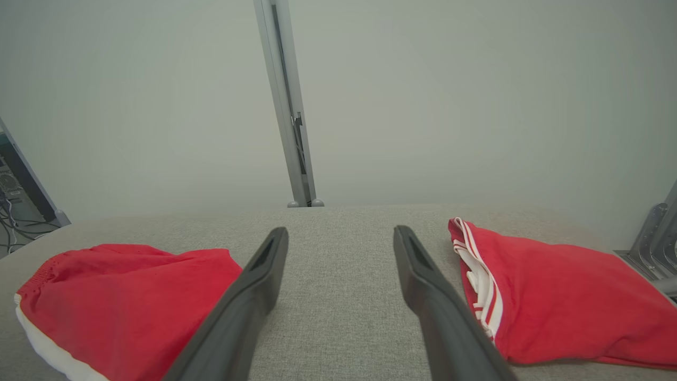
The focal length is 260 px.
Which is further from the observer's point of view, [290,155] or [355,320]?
[290,155]

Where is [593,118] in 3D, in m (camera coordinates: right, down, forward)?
(0.604, -0.171, 0.612)

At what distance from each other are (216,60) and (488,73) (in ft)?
2.179

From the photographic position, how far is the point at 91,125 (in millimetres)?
806

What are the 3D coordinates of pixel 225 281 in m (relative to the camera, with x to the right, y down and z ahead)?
(-0.121, 0.096, 0.271)

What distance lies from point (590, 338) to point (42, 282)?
57.0 cm

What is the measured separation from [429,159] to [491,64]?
250 mm

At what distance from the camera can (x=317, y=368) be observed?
21.8cm

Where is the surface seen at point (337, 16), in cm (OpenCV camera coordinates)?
(-0.3, -39.7, 62.1)

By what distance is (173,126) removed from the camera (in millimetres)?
773

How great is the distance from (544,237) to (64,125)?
128.8cm

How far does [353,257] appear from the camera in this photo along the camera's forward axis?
34.6 cm

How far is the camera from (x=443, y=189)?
2.452 feet

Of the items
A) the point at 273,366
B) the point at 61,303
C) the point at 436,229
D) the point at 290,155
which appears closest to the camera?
the point at 273,366

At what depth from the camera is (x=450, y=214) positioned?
43.1 cm

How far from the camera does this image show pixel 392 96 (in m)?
0.670

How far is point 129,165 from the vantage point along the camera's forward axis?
849 millimetres

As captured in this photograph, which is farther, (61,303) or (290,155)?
(290,155)

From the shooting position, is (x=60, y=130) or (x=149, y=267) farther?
(x=60, y=130)

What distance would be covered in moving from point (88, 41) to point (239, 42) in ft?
1.448

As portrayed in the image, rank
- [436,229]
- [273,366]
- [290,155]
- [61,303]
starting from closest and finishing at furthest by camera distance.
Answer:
[273,366]
[61,303]
[436,229]
[290,155]

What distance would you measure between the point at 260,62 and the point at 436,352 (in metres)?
0.743

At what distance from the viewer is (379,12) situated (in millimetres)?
605
